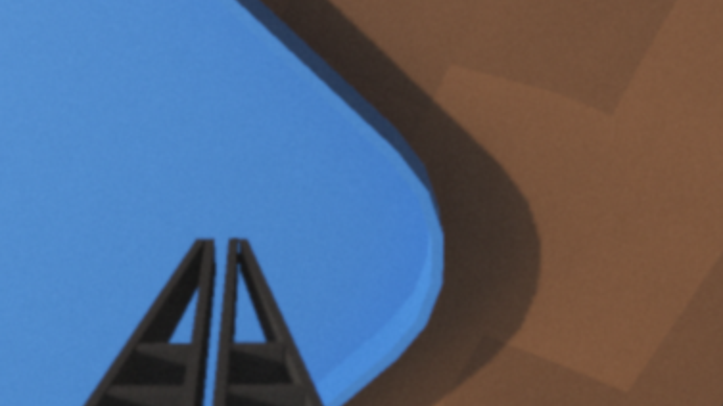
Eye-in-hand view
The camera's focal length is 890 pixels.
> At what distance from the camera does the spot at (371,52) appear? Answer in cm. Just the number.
22.6
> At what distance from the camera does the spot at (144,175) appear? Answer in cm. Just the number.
23.6
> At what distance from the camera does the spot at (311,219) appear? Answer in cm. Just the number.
23.9
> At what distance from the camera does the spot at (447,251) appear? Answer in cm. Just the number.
24.5
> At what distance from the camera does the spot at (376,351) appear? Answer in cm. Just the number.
24.1
